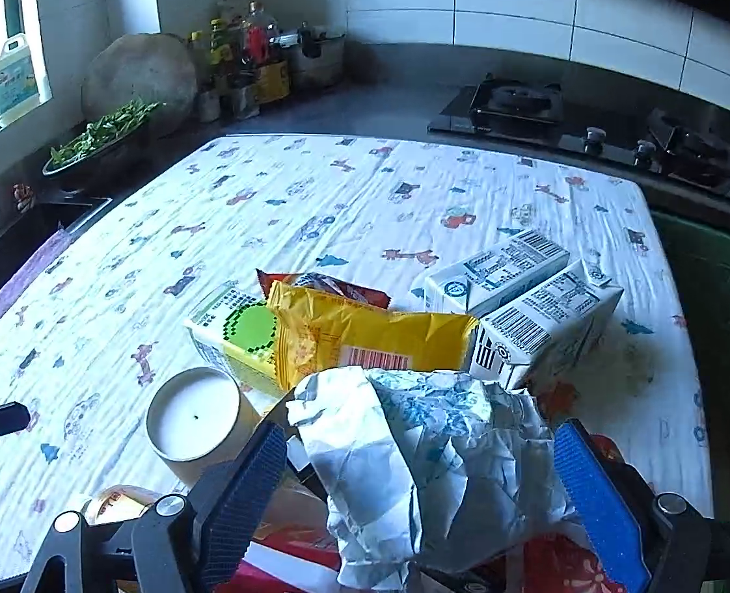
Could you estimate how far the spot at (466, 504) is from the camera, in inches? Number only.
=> 4.1
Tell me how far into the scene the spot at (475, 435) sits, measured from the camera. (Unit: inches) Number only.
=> 4.4
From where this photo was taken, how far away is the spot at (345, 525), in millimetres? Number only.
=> 113
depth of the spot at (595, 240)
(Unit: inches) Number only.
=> 15.2
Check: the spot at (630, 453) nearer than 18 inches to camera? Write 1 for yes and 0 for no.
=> 1
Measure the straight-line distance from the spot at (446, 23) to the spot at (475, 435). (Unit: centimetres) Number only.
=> 116.5
